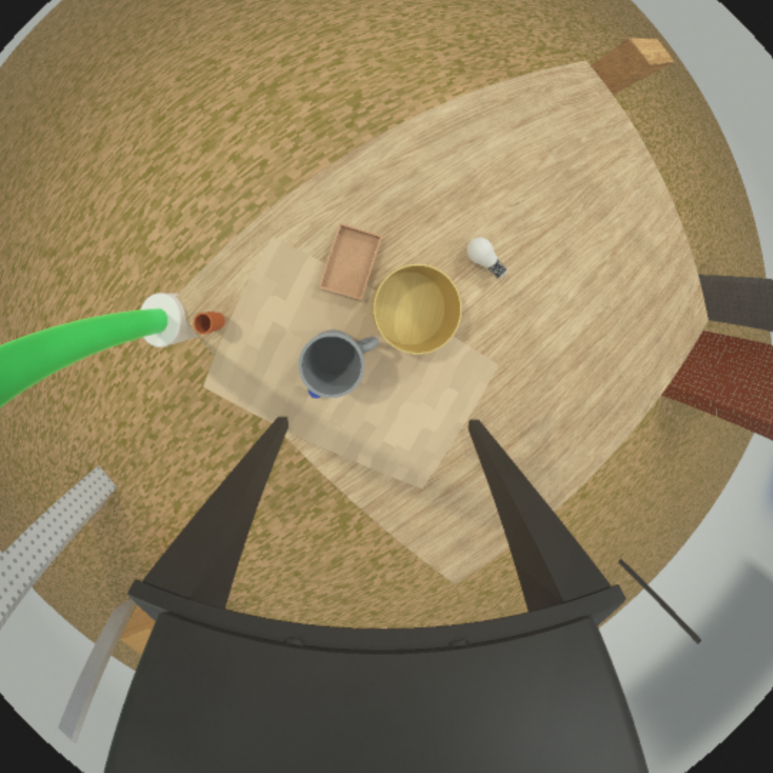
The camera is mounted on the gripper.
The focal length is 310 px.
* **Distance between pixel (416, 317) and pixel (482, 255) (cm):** 14.6 cm
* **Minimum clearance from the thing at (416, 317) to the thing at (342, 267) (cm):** 1.5 cm
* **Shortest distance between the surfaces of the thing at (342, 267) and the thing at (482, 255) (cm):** 13.7 cm
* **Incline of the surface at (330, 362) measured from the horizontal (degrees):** 0 deg
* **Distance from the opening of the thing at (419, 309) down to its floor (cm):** 6.0 cm
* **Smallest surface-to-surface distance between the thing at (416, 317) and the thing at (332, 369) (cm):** 0.7 cm
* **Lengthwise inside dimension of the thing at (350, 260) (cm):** 9.9 cm
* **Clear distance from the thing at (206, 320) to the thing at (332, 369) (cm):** 14.3 cm
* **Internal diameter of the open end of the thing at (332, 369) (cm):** 7.5 cm
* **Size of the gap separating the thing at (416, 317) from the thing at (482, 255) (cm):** 6.6 cm
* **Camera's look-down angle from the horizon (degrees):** 73 deg
